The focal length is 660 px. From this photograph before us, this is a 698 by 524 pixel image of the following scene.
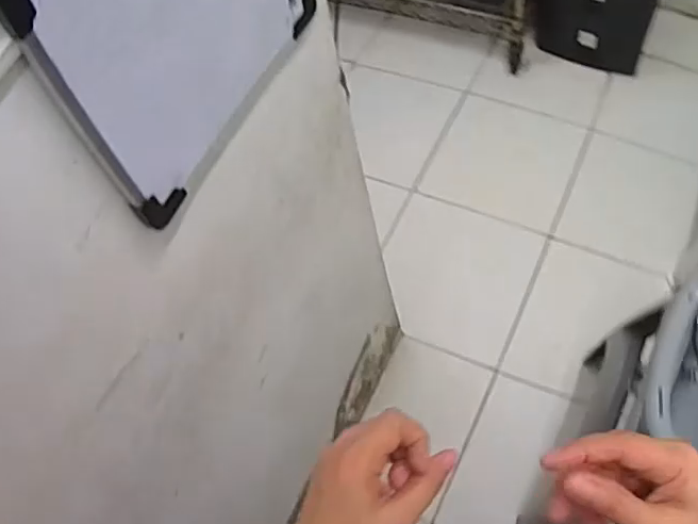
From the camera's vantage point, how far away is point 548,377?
1.543m

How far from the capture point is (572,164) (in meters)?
1.820

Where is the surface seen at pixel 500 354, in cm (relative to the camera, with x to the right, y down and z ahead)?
(37.6, 23.3, 159.6)

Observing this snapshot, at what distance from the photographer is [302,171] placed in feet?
2.825

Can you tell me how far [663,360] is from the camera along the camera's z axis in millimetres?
780

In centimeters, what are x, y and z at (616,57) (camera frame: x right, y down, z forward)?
(85.0, -67.3, 192.7)

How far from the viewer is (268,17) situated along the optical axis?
62.3cm

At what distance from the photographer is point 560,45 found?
1984 mm

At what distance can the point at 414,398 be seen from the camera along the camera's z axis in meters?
1.585

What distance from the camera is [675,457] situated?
11.97 inches

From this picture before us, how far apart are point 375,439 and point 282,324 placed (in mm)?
629

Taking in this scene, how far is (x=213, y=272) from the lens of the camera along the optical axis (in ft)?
2.416

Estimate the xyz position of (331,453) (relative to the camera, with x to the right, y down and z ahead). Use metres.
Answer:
(-0.013, 0.116, 0.387)
